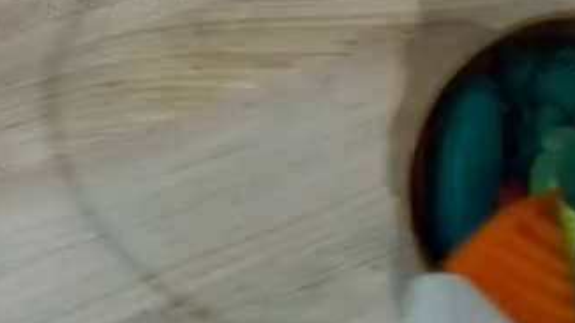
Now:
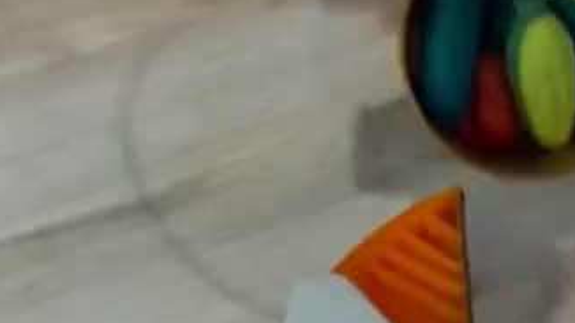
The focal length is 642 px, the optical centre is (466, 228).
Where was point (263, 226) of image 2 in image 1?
out of view
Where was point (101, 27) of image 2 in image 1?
[42, 137]
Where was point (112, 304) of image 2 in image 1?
out of view
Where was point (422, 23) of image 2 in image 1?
[428, 152]
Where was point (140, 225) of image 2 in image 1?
out of view
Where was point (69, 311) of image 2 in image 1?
out of view
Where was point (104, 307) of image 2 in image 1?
out of view
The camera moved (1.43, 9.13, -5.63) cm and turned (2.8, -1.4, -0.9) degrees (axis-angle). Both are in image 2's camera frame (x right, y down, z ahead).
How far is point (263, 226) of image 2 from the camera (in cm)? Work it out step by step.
Same point in image 1: out of view, so can't triangulate
Estimated depth: about 42.3 cm
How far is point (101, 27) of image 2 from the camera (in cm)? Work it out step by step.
Same point in image 1: (42, 137)
Lens distortion: small
With the camera's turn undone = (42, 137) rotated by (-2.8, 1.4, 0.9) degrees = (68, 164)
Disparity in y = 164 - 27 = 137 px
Pixels from centre = 164 - 228 = -64 px
Depth = (focal length * move down - pixels from centre * move ahead) / disparity = (642 * 9.13 - (-64) * (-5.63)) / 137 = (5861.46 - 360.32) / 137 = 5501.14 / 137 = 40.2 cm
